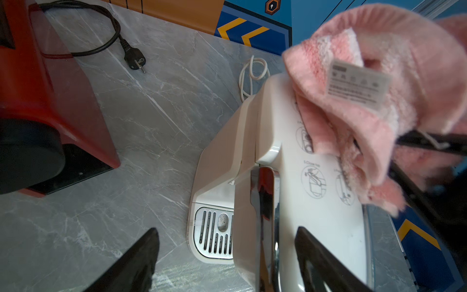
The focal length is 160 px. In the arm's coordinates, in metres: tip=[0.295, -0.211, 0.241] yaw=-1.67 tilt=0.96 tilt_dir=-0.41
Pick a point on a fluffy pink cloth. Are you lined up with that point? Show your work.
Fluffy pink cloth: pixel (378, 113)
Going straight down, the gripper lands at: (176, 227)
Offset right in the picture ≈ 0.079 m
Offset up in the picture ≈ 0.065 m
Picture right, in the arm's axes = (cos(yaw), sin(yaw)) = (cos(-1.67), sin(-1.67)) = (-0.099, -0.995)
Picture up, in the arm's axes = (-sin(yaw), cos(yaw)) = (0.995, -0.099)
Move = offset right × picture right + offset up × picture up = 0.079 × (-0.099, -0.995) + 0.065 × (0.995, -0.099) = (0.057, -0.085) m
Goal = tip + move = (0.295, -0.211) + (0.057, -0.085) = (0.352, -0.296) m
Length of the move = √(0.057² + (-0.085)²) = 0.102 m
Lined up (within 0.02 m)? 0.102 ≥ 0.02, so no
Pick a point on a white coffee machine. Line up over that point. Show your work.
White coffee machine: pixel (328, 214)
Going straight down, the gripper lands at: (176, 227)
Offset right in the picture ≈ 0.070 m
Offset up in the picture ≈ 0.011 m
Picture right, in the arm's axes = (cos(yaw), sin(yaw)) = (cos(-1.67), sin(-1.67)) = (-0.099, -0.995)
Picture up, in the arm's axes = (-sin(yaw), cos(yaw)) = (0.995, -0.099)
Move = offset right × picture right + offset up × picture up = 0.070 × (-0.099, -0.995) + 0.011 × (0.995, -0.099) = (0.004, -0.071) m
Goal = tip + move = (0.295, -0.211) + (0.004, -0.071) = (0.299, -0.282) m
Length of the move = √(0.004² + (-0.071)²) = 0.071 m
Lined up before moving (within 0.02 m)? 0.071 ≥ 0.02, so no
